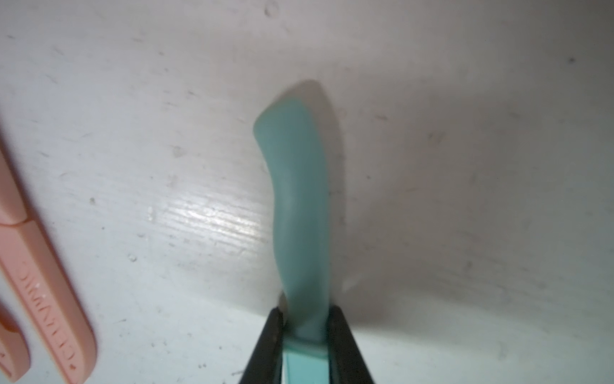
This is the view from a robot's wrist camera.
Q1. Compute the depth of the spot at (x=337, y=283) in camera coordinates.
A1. 9.1 centimeters.

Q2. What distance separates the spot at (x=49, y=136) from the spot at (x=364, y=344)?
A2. 13.2 centimeters.

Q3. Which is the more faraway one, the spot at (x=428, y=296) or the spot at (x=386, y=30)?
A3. The spot at (x=428, y=296).

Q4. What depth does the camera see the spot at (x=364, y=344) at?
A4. 9.9 centimeters.

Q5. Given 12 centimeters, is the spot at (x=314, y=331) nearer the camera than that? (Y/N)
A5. Y.

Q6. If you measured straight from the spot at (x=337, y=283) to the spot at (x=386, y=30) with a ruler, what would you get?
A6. 7.7 centimeters.

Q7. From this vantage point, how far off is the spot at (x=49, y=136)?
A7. 7.5 centimeters.

